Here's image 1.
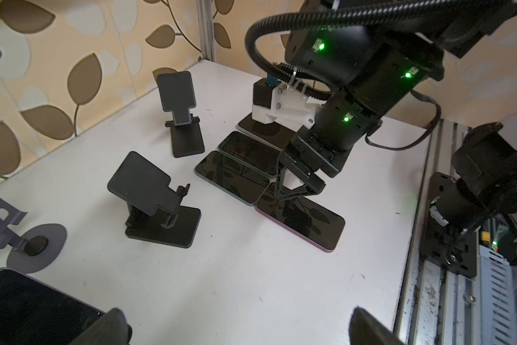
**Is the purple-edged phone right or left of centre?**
Left.

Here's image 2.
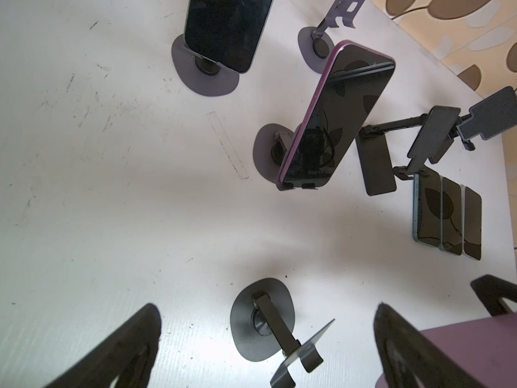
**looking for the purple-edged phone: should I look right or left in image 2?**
Right.

